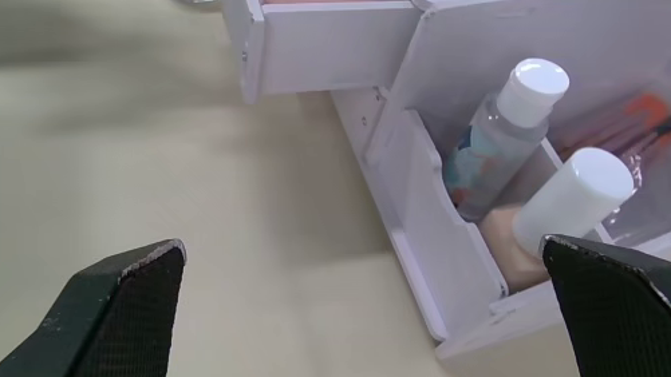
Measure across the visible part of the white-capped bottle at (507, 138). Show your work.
Physical span ≈ 3.1 cm
Edges: (474, 114), (529, 155)
Span in pixels = √((529 − 474)² + (155 − 114)²) = 69 px
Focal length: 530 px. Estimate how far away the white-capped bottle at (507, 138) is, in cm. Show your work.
Distance = focal length × physical span ÷ span in pixels = 530 × 3.1 ÷ 69 = 23.8 cm
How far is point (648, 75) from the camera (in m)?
0.311
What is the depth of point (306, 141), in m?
0.317
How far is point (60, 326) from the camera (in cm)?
6.4
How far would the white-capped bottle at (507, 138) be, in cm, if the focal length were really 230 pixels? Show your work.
Distance = focal length × physical span ÷ span in pixels = 230 × 3.1 ÷ 69 = 10.3 cm
